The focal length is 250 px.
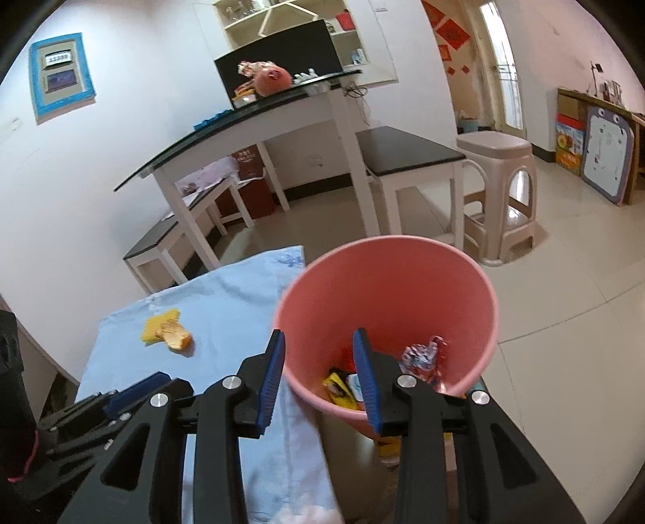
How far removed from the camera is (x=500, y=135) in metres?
0.698

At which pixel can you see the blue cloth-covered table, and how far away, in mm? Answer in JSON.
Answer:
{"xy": [225, 306], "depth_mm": 352}

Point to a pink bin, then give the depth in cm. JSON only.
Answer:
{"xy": [383, 290], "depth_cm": 32.5}

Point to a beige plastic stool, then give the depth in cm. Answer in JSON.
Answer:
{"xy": [499, 173], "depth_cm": 62.9}

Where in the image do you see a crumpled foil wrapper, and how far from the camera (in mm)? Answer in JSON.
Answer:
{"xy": [423, 355], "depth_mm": 318}

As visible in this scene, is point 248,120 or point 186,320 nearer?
point 186,320

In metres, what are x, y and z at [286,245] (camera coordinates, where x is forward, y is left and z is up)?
(1.444, 0.200, 0.165)

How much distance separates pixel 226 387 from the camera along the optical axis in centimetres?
7.4

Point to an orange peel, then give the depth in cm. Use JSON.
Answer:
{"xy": [175, 337], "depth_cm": 32.5}

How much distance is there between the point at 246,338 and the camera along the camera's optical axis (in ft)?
0.949

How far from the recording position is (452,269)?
9.94 inches

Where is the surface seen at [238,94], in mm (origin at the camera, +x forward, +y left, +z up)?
(1180, 508, 1111)

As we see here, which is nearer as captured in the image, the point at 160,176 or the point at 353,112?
the point at 160,176

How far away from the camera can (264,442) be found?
0.179 m

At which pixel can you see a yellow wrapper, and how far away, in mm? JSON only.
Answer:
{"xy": [338, 386], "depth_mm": 310}

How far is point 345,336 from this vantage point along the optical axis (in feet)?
1.139

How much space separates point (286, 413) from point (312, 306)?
0.135m

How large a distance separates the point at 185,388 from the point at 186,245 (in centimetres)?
162.6

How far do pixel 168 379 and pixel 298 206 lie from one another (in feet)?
5.845

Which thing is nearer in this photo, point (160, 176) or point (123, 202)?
point (160, 176)

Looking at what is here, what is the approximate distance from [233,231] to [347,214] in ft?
3.059

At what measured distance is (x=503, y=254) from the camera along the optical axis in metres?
0.796

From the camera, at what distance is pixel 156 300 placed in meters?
0.412
